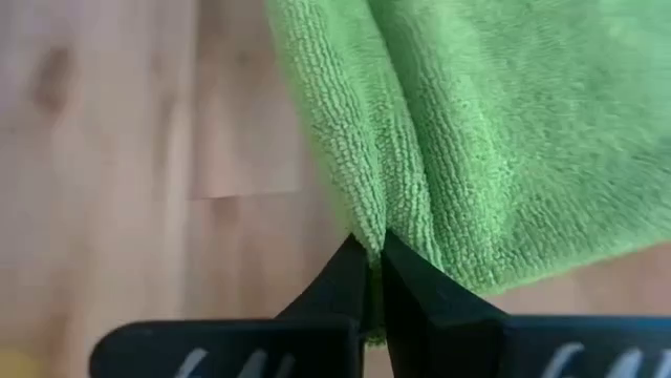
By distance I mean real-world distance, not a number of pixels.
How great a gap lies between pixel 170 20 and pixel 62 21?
0.05m

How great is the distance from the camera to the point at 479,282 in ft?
0.34

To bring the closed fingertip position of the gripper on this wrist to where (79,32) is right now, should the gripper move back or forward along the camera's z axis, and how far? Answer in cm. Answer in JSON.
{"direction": "forward", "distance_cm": 2.3}

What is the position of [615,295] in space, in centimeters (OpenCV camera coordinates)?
(9.0, 3.4, 10.9)

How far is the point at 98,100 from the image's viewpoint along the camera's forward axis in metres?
0.13

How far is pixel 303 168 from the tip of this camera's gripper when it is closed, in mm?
33

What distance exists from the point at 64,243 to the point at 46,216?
12mm

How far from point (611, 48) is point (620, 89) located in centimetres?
1.4

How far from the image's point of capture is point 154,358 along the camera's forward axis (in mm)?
36

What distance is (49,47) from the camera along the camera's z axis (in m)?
0.13

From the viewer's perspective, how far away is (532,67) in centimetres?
11.4

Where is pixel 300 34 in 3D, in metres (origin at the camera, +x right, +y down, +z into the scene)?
(-0.013, -0.053, 0.115)

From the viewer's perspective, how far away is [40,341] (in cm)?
11.1

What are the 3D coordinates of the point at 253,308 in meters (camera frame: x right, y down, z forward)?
(-0.026, 0.036, 0.105)

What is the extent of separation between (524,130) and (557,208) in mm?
27

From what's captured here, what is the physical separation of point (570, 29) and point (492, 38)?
26 mm

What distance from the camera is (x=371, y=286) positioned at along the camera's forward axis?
0.09 metres

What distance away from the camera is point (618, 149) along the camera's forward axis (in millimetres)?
108

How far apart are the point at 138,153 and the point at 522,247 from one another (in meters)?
0.13

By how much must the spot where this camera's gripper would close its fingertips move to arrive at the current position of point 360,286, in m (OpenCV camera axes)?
(-0.006, 0.001, -0.039)

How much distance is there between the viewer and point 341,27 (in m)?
0.12

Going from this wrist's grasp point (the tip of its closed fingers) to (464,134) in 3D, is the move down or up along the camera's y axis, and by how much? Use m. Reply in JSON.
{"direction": "up", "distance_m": 0.036}
